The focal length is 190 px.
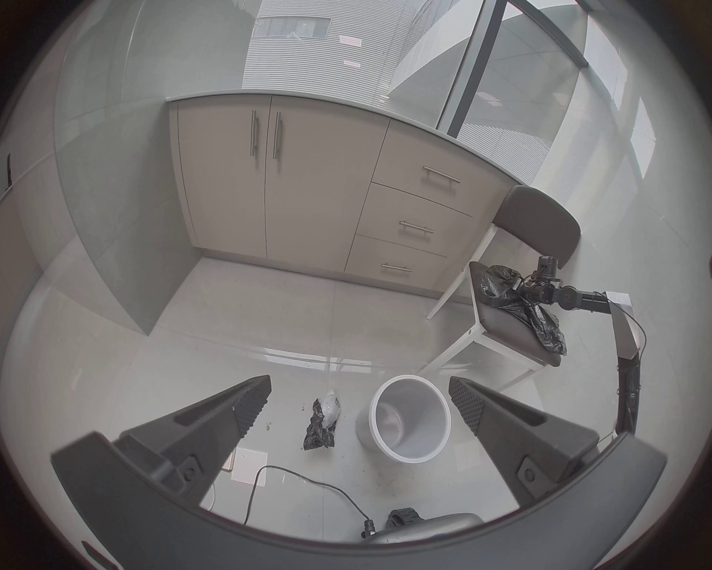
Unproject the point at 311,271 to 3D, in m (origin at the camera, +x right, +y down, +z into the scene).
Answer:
(-0.235, -0.073, 0.996)

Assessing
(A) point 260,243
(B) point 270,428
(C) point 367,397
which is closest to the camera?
(B) point 270,428

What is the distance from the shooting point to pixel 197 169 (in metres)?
0.53

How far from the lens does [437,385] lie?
758 mm

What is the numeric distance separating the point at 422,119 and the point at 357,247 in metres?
0.81

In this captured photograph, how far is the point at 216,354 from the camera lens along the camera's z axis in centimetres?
60.2

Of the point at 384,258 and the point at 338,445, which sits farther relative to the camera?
the point at 384,258

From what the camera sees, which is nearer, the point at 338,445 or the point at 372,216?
the point at 338,445

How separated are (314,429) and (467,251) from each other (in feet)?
3.09

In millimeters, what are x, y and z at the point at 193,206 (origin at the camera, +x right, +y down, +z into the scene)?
(-689, -333, 629)

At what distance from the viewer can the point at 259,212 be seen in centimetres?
68.9

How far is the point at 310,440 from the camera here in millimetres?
442

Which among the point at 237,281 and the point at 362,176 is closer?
the point at 362,176

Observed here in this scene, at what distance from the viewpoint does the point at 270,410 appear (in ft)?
1.77

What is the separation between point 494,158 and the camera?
892 mm

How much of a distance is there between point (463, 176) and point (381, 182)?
0.31m

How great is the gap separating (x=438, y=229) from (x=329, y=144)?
20.99 inches

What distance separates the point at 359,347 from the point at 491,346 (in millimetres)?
507

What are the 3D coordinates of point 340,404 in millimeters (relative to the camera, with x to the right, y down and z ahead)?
(-56, 423, 617)

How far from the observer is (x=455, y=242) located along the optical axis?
2.622 ft

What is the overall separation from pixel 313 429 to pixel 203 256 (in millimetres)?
1014

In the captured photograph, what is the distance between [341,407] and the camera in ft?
2.00

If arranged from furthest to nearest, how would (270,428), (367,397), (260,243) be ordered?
(260,243) → (367,397) → (270,428)
